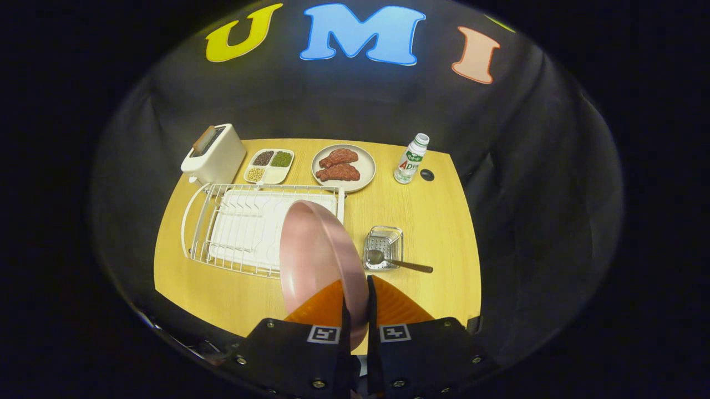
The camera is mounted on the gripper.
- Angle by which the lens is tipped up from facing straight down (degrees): 31
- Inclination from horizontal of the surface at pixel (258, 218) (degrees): 1
